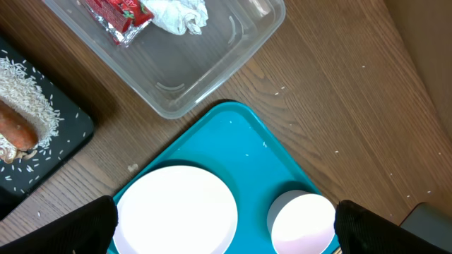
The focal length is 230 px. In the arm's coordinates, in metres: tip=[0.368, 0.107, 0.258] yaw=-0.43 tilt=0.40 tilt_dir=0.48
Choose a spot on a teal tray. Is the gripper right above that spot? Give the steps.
Teal tray: at (228, 144)
Spot straight below the gripper: (182, 126)
Gap right in the picture ≈ 0.071 m
Gap up in the picture ≈ -0.031 m
Picture right, in the arm's axes = (cos(yaw), sin(yaw)) = (cos(-0.43), sin(-0.43)) = (0.909, -0.417)
Picture up, in the arm's axes = (-sin(yaw), cos(yaw)) = (0.417, 0.909)
Move = gap right · picture right + gap up · picture up = 0.071 · (0.909, -0.417) + (-0.031) · (0.417, 0.909) = (0.052, -0.058) m
Target = tip + move = (0.368, 0.107) + (0.052, -0.058) = (0.420, 0.049) m
Length of the move = √(0.052² + (-0.058)²) = 0.078 m
Lined up (within 0.02 m)? 0.078 ≥ 0.02, so no
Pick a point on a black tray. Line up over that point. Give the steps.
Black tray: at (75, 128)
Spot straight below the gripper: (182, 126)
Gap right in the picture ≈ -0.139 m
Gap up in the picture ≈ 0.003 m
Picture right, in the arm's axes = (cos(yaw), sin(yaw)) = (cos(-0.43), sin(-0.43)) = (0.909, -0.417)
Picture up, in the arm's axes = (-sin(yaw), cos(yaw)) = (0.417, 0.909)
Move = gap right · picture right + gap up · picture up = -0.139 · (0.909, -0.417) + 0.003 · (0.417, 0.909) = (-0.125, 0.061) m
Target = tip + move = (0.368, 0.107) + (-0.125, 0.061) = (0.243, 0.168) m
Length of the move = √((-0.125)² + 0.061²) = 0.139 m
Lined up already (within 0.02 m)? 0.139 ≥ 0.02, so no
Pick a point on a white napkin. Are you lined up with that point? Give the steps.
White napkin: at (181, 14)
Spot straight below the gripper: (182, 126)
Gap right in the picture ≈ -0.002 m
Gap up in the picture ≈ 0.144 m
Picture right, in the arm's axes = (cos(yaw), sin(yaw)) = (cos(-0.43), sin(-0.43)) = (0.909, -0.417)
Picture up, in the arm's axes = (-sin(yaw), cos(yaw)) = (0.417, 0.909)
Move = gap right · picture right + gap up · picture up = -0.002 · (0.909, -0.417) + 0.144 · (0.417, 0.909) = (0.058, 0.132) m
Target = tip + move = (0.368, 0.107) + (0.058, 0.132) = (0.426, 0.239) m
Length of the move = √(0.058² + 0.132²) = 0.144 m
Lined up (within 0.02 m)? 0.144 ≥ 0.02, so no
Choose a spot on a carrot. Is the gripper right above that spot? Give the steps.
Carrot: at (18, 131)
Spot straight below the gripper: (182, 126)
Gap right in the picture ≈ -0.200 m
Gap up in the picture ≈ 0.001 m
Picture right, in the arm's axes = (cos(yaw), sin(yaw)) = (cos(-0.43), sin(-0.43)) = (0.909, -0.417)
Picture up, in the arm's axes = (-sin(yaw), cos(yaw)) = (0.417, 0.909)
Move = gap right · picture right + gap up · picture up = -0.200 · (0.909, -0.417) + 0.001 · (0.417, 0.909) = (-0.181, 0.084) m
Target = tip + move = (0.368, 0.107) + (-0.181, 0.084) = (0.187, 0.191) m
Length of the move = √((-0.181)² + 0.084²) = 0.200 m
Lined up (within 0.02 m)? 0.200 ≥ 0.02, so no
